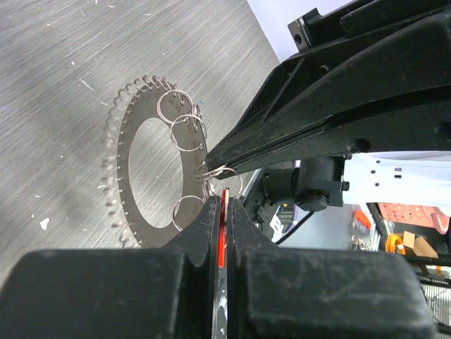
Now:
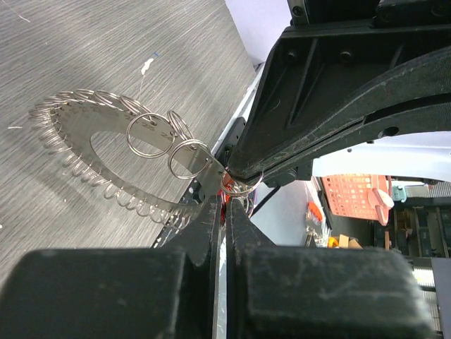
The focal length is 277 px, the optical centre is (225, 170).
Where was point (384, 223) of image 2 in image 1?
[442, 231]
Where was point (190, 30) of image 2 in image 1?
[231, 70]
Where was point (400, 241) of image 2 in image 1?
out of view
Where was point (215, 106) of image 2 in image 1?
hidden
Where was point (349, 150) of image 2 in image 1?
[376, 182]
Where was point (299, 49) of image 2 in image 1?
moved
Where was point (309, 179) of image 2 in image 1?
[340, 205]
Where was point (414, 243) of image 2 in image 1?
out of view
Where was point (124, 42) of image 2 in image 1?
hidden
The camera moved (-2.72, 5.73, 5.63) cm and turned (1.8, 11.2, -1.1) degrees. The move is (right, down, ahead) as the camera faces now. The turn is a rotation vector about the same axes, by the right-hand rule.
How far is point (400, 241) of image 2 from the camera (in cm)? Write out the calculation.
In image 1: out of view, so can't triangulate
Depth by eye ~ 443.1 cm
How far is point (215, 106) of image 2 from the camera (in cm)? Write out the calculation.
In image 1: hidden, so can't triangulate
Depth by eye ~ 45.7 cm
